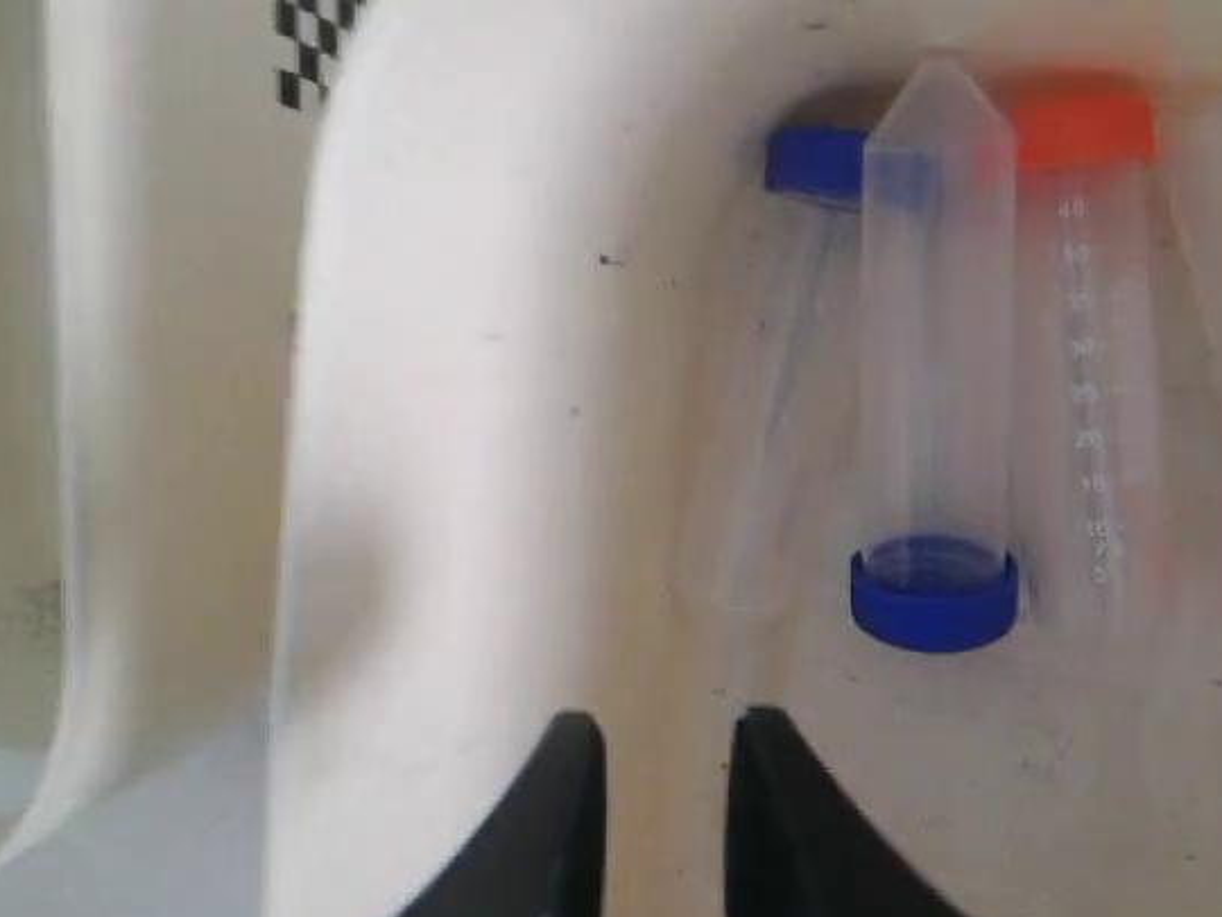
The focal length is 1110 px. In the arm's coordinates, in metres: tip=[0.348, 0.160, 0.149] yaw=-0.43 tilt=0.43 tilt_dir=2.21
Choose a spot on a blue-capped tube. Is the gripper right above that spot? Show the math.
Blue-capped tube: at (935, 433)
Where the gripper would land: (877, 572)
Offset right in the picture ≈ 0.007 m
Offset up in the picture ≈ 0.028 m
Picture right, in the arm's axes = (cos(yaw), sin(yaw)) = (cos(-0.43), sin(-0.43)) = (0.909, -0.417)
Picture up, in the arm's axes = (-sin(yaw), cos(yaw)) = (0.417, 0.909)
Move = offset right × picture right + offset up × picture up = 0.007 × (0.909, -0.417) + 0.028 × (0.417, 0.909) = (0.018, 0.023) m
Goal = tip + move = (0.348, 0.160) + (0.018, 0.023) = (0.366, 0.183) m
Distance to move = √(0.018² + 0.023²) = 0.029 m
Lined up (within 0.02 m)? 0.029 ≥ 0.02, so no
